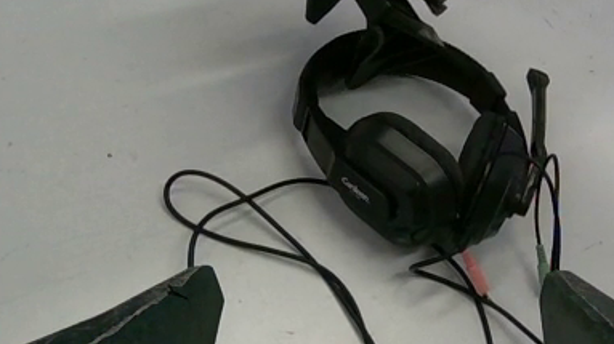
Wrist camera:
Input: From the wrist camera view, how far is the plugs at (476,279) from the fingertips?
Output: ~0.278 metres
